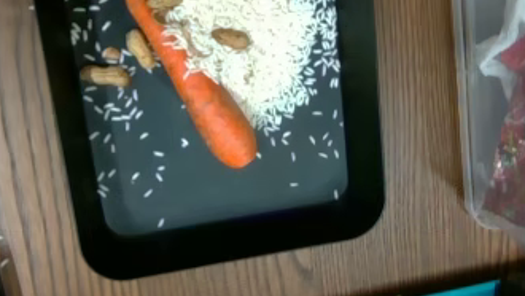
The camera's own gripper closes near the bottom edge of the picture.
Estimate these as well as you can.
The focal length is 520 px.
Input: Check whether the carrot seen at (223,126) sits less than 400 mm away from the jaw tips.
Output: yes
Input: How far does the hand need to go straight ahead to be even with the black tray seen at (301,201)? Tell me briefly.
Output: The black tray seen at (301,201): 219 mm.
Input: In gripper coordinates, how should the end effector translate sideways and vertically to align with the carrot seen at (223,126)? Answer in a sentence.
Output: Move the gripper 15 mm to the left and 74 mm down.
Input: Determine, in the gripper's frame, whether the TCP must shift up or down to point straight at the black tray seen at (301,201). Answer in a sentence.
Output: It's down.
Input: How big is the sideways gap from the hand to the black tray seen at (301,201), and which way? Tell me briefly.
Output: Something like 36 mm to the right.
